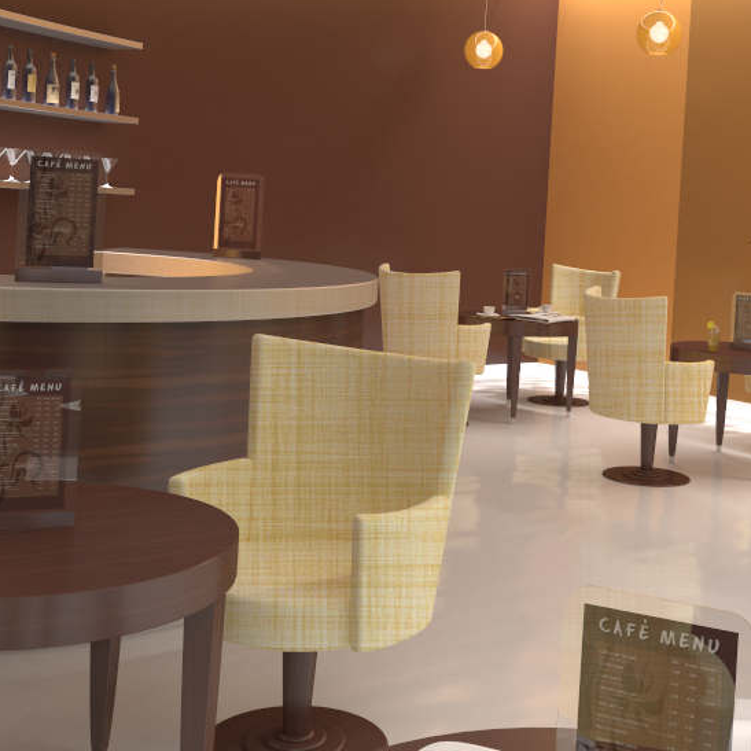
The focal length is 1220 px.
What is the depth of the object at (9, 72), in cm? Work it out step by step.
Edge pixels: (9, 45), (9, 100)
Physical span: about 28.8 cm
Span in pixels = 100 - 45 = 55 px
Depth = focal length * physical span / span in pixels = 1220 * 28.8 / 55 = 638.8 cm
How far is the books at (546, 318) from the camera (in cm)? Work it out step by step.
Edge pixels: (505, 317), (578, 318)
Physical span: about 49.4 cm
Span in pixels = sqrt((578 - 505)^2 + (318 - 317)^2) = 73 px
Depth = focal length * physical span / span in pixels = 1220 * 49.4 / 73 = 825.6 cm
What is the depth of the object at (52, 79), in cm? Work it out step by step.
Edge pixels: (52, 52), (52, 105)
Physical span: about 29.3 cm
Span in pixels = 105 - 52 = 53 px
Depth = focal length * physical span / span in pixels = 1220 * 29.3 / 53 = 674.5 cm
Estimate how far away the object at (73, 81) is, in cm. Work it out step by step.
Edge pixels: (75, 60), (69, 108)
Physical span: about 27.5 cm
Span in pixels = sqrt((75 - 69)^2 + (108 - 60)^2) = 48 px
Depth = focal length * physical span / span in pixels = 1220 * 27.5 / 48 = 699.0 cm
